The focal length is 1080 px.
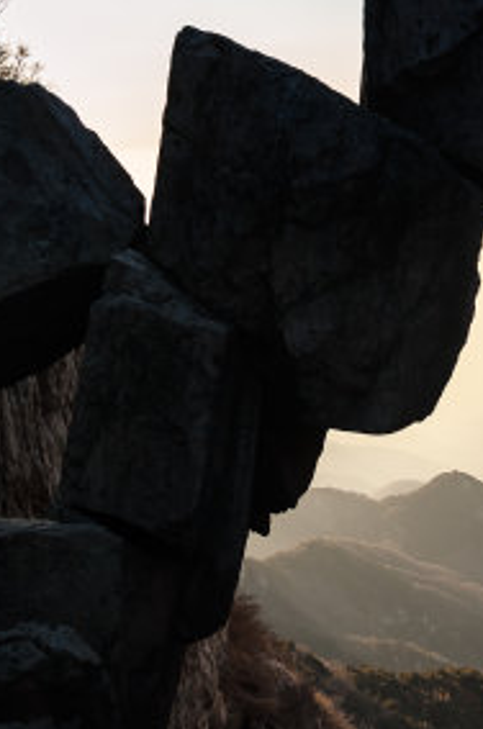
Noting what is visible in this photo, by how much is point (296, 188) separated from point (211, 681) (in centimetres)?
1419

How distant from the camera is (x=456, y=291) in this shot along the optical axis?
24.2ft

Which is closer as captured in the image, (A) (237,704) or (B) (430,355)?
(B) (430,355)

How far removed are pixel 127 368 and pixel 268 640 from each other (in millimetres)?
21514

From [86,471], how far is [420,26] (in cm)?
366

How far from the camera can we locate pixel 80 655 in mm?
5660

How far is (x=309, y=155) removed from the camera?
6865mm

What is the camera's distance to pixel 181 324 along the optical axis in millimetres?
6965

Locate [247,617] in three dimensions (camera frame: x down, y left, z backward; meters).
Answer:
(6.04, -0.17, -26.30)

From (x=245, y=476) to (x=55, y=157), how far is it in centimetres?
252

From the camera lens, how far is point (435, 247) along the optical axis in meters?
7.12

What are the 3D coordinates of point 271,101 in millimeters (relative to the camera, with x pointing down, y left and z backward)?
(-1708, -191, -6937)

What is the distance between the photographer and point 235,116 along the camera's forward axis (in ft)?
23.0

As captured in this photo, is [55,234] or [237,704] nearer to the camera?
[55,234]

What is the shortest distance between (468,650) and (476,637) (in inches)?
80.4

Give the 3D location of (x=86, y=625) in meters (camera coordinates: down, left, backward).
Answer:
(1.55, 0.92, -6.60)

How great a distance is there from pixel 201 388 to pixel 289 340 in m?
0.66

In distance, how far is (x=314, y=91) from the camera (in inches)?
273

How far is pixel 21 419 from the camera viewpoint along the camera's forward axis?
42.4 ft

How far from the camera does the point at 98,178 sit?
24.7 feet
